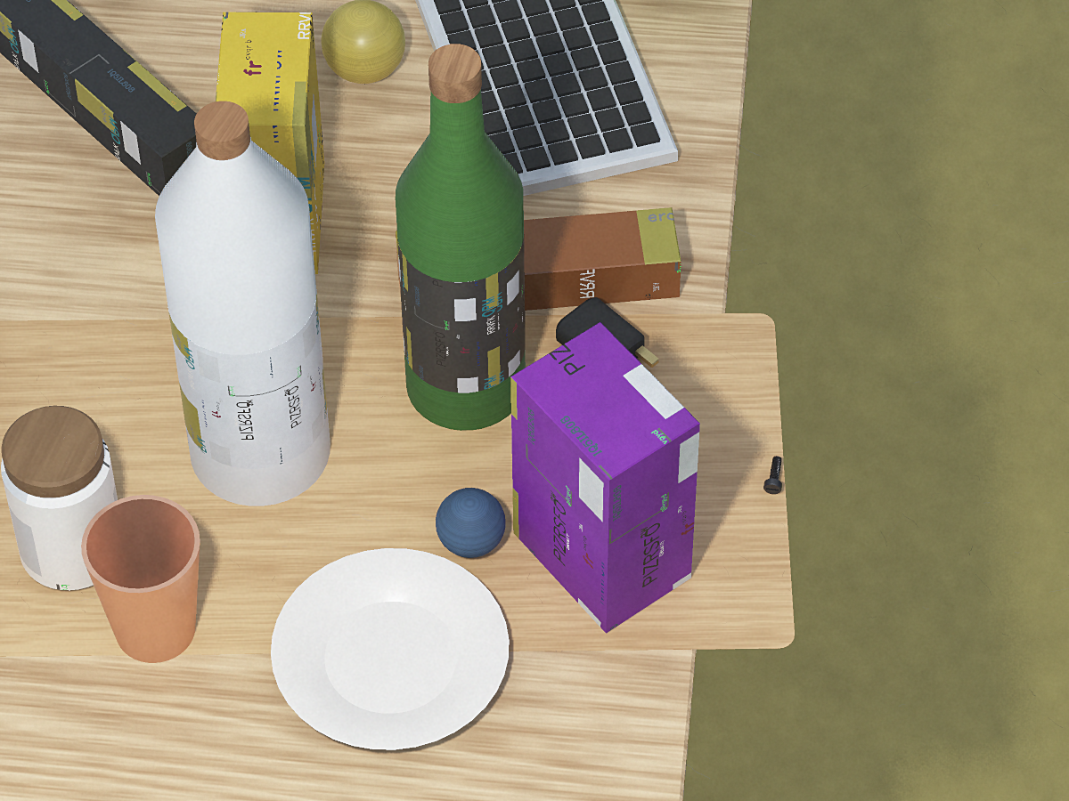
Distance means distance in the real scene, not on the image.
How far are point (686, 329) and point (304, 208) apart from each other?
0.342 metres

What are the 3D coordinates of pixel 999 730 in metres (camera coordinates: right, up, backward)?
(0.402, -0.285, -2.970)

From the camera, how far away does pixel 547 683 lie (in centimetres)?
204.8

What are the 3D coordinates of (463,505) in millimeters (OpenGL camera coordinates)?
(-43, -63, -2074)

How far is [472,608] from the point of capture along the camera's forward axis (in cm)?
206.6

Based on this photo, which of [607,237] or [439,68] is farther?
[607,237]

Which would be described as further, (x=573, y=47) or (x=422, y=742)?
(x=573, y=47)

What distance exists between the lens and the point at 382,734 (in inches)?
79.26

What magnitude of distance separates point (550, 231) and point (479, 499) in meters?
0.216

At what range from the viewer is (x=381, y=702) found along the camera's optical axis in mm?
2036

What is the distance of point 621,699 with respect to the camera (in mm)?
2042

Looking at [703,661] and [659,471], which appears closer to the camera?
[659,471]

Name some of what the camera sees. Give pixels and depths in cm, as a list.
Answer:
- box [603, 476]: 194.4 cm
- bottle [244, 315]: 197.2 cm

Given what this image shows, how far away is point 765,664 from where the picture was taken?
3011mm

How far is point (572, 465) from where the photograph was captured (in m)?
1.974

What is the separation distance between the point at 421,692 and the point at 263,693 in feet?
0.311

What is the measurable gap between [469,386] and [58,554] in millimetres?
274

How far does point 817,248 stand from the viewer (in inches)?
129.47
